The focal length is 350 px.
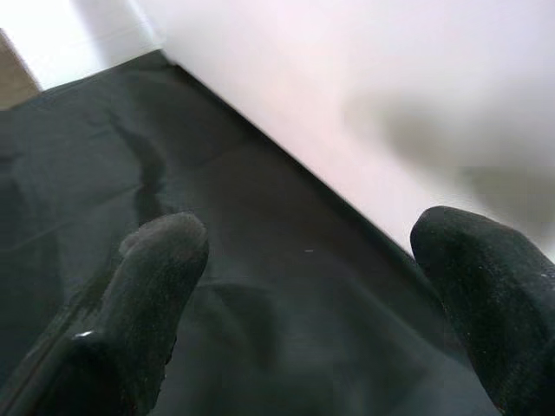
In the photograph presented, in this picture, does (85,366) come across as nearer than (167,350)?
Yes

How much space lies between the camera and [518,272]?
0.205 ft

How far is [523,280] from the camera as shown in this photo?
0.06 meters

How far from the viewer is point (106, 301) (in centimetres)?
6.0

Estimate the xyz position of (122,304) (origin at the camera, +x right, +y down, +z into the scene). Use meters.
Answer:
(-0.028, 0.017, 0.061)

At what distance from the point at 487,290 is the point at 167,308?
0.07m

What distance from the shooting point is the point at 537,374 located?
0.06m

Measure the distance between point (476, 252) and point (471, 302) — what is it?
1.2cm

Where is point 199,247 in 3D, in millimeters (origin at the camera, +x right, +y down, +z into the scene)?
(-22, 11, 93)

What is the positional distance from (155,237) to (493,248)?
0.07 m

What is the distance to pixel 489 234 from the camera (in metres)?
0.07

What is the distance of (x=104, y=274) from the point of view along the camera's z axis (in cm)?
6.5

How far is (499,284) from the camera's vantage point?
0.214 ft

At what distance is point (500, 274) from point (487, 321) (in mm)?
12

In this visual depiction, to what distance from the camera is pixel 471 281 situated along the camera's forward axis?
0.246 feet

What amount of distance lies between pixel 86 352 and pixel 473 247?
0.07 m

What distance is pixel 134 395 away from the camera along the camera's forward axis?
63 mm

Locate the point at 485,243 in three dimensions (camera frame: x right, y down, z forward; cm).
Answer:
(4.1, 0.7, 7.1)

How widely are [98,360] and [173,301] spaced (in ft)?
0.07
